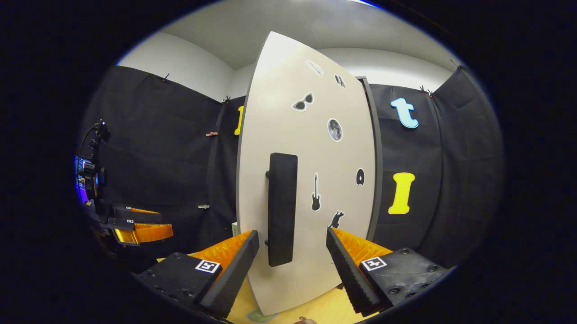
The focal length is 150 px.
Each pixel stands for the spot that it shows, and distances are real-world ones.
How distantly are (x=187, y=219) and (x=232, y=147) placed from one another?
776mm

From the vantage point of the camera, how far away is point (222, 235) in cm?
101.6

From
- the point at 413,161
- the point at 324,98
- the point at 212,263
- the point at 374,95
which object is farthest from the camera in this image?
the point at 374,95

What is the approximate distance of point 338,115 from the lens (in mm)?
246

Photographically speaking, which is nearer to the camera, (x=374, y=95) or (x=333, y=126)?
(x=333, y=126)

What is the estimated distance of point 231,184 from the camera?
3.362ft

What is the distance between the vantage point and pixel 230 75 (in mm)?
1307

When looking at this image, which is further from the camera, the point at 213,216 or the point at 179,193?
the point at 213,216

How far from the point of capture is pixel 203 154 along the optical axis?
1.085m

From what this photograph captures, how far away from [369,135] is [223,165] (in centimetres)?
104.3

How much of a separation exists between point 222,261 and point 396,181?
0.912m

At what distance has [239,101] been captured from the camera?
44.20 inches

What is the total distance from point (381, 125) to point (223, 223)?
4.624 ft

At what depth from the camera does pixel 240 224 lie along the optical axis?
0.433 ft

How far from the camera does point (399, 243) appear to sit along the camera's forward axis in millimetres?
613

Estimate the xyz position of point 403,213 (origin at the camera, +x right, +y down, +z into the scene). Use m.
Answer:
(0.701, 0.332, 0.642)

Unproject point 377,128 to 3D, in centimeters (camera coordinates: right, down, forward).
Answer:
(24.4, -11.7, 33.7)

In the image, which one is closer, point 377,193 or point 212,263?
point 212,263

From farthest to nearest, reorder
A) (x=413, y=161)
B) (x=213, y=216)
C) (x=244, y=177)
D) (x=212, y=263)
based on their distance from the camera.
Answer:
(x=213, y=216) > (x=413, y=161) > (x=244, y=177) > (x=212, y=263)

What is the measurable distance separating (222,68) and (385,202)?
212.1 centimetres

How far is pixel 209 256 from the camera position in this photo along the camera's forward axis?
0.078 meters

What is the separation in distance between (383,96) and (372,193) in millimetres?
866

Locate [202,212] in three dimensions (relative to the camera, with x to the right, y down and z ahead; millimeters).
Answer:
(-738, 451, 1018)
